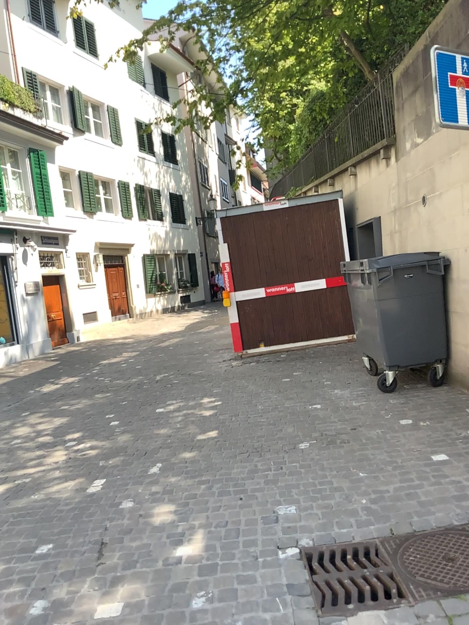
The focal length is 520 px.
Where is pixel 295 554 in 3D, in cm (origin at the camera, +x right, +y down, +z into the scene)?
(29, 118, 252)

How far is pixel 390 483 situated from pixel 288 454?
0.89 m

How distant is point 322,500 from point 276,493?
310 millimetres

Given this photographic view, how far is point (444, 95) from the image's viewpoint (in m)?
3.72

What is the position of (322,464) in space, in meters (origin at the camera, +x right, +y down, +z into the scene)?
(0.60, 1.05, 3.57)

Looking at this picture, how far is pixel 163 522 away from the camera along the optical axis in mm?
2996

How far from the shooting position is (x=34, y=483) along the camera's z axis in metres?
3.93

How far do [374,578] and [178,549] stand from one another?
99 cm

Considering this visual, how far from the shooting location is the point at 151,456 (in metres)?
4.19

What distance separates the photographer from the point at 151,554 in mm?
2670

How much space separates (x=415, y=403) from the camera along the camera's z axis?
4.60 m

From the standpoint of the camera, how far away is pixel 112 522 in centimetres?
309

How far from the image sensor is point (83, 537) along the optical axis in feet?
9.69

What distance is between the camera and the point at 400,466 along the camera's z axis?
3344 millimetres

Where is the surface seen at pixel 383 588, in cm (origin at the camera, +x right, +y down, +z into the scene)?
(62, 117, 219)
